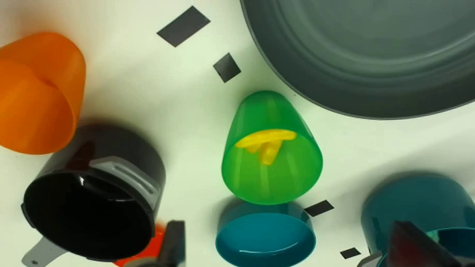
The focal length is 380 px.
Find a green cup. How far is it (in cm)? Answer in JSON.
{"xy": [269, 185], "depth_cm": 33.4}
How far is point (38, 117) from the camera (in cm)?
31.5
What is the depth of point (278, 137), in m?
0.323
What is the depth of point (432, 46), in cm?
30.1
